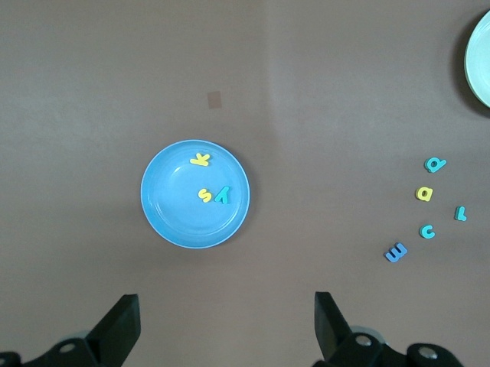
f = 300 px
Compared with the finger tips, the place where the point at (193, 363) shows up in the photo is lower.
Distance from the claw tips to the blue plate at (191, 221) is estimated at 0.41m.
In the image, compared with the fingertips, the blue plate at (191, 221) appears higher.
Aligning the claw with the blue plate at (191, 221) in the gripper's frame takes 0.10m left and 0.04m down.
